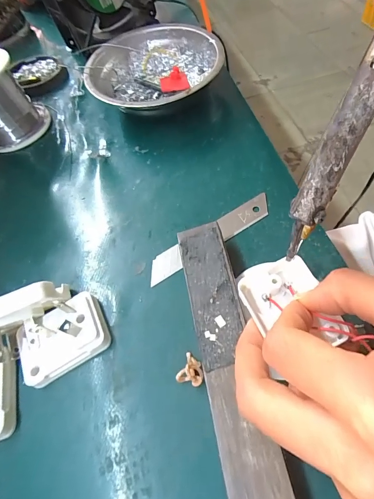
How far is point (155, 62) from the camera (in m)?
0.286
